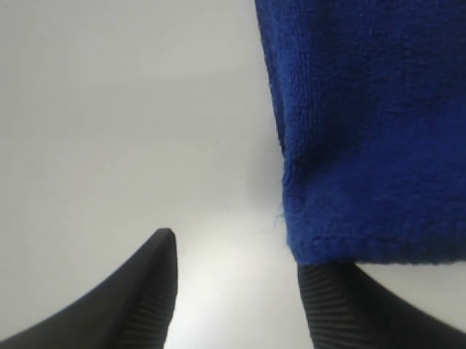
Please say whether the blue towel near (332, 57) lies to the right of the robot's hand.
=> yes
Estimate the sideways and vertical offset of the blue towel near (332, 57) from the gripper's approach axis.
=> Shift 3.4 centimetres right and 6.0 centimetres up.
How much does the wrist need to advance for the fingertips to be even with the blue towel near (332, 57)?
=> Roughly 3.0 centimetres ahead of the tips.
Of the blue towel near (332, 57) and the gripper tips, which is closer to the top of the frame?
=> The blue towel near (332, 57) is nearer the top of the frame than the gripper tips.
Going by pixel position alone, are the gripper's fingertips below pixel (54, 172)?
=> Yes.
